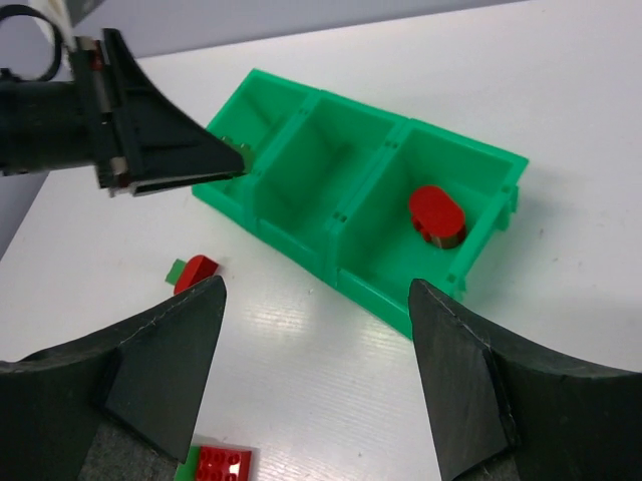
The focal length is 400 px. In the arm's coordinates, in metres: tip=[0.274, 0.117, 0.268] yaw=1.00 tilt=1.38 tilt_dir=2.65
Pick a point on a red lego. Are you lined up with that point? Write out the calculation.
Red lego: at (219, 465)
Where the gripper would land, going straight down: (429, 379)
Error right in the image ≈ -0.203 m
Error up in the image ≈ -0.073 m
Image right, in the arm's axes = (cos(yaw), sin(yaw)) = (cos(1.00), sin(1.00)) = (0.540, 0.841)
Image up, in the arm's axes = (-sin(yaw), cos(yaw)) = (-0.841, 0.540)
Move = error right * image right + error up * image up = -0.203 * (0.540, 0.841) + (-0.073) * (-0.841, 0.540) = (-0.048, -0.210) m
Target = tip + move = (0.274, 0.117) + (-0.048, -0.210) = (0.226, -0.093) m
Distance to move = sqrt((-0.048)^2 + (-0.210)^2) = 0.215 m
Lined up (within 0.02 m)? 0.215 >= 0.02, so no
